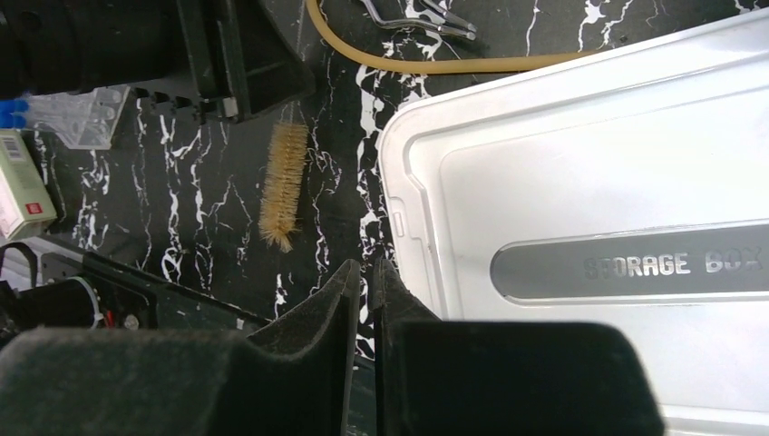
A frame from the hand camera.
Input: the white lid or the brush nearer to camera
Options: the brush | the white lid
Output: the white lid
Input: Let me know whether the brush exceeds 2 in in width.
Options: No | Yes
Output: No
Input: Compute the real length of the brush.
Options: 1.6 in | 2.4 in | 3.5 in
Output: 3.5 in
